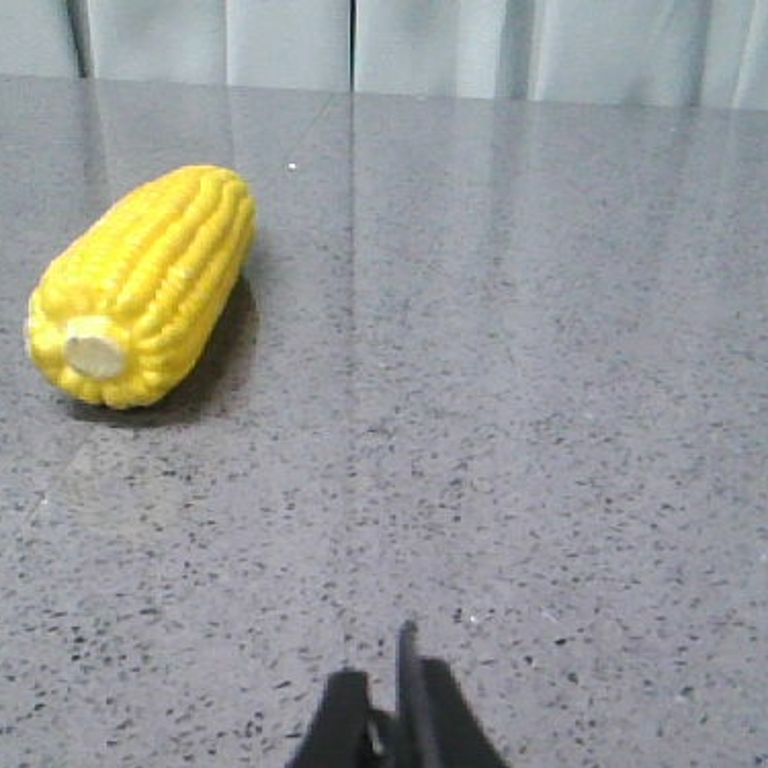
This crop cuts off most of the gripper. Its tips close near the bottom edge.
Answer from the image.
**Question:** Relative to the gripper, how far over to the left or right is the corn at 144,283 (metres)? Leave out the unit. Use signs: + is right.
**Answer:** -0.070

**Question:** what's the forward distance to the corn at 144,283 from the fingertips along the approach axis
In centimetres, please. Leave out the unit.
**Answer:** 19.0

